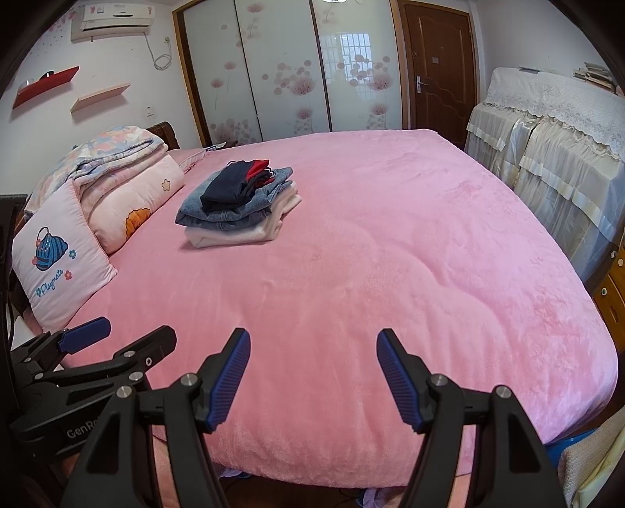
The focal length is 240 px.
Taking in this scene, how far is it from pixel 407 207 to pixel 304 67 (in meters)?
1.914

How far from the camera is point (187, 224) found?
0.555 m

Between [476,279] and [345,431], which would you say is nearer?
[345,431]

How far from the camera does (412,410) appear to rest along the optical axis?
0.069 m

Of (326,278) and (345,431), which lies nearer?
(345,431)

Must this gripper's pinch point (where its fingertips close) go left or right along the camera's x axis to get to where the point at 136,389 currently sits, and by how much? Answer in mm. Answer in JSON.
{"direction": "left", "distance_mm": 75}

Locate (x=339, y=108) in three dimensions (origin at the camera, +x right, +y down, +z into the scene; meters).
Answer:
(0.238, -1.453, 1.808)

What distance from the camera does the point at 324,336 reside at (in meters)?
0.343

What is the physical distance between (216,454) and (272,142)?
1.663 meters

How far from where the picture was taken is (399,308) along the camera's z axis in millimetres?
360

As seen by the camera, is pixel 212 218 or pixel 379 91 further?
pixel 379 91

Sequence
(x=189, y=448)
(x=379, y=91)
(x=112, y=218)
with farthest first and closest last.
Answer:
1. (x=379, y=91)
2. (x=112, y=218)
3. (x=189, y=448)

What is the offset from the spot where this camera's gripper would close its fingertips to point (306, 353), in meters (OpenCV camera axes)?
(-0.011, 0.084, 0.197)

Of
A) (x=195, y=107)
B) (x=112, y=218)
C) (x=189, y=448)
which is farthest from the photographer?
(x=195, y=107)

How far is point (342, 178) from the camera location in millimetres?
774

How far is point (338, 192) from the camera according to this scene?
0.694 meters

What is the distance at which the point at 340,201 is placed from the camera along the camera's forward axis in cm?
65.1

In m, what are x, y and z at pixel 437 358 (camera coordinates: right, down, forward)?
(0.173, 0.125, 0.286)

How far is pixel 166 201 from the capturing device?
942 mm

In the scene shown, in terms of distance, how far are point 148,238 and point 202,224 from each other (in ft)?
1.081

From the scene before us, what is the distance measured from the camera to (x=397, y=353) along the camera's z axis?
0.318 ft

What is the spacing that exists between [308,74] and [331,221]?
1901 millimetres

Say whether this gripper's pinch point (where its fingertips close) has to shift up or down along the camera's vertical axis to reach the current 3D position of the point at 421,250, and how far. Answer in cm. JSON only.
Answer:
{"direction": "up", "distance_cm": 7.5}

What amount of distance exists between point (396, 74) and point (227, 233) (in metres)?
2.096

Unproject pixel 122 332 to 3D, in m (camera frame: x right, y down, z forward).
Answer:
(-0.417, 0.138, 0.386)

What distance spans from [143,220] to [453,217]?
1098 mm

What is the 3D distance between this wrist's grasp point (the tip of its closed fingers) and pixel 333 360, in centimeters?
20.6
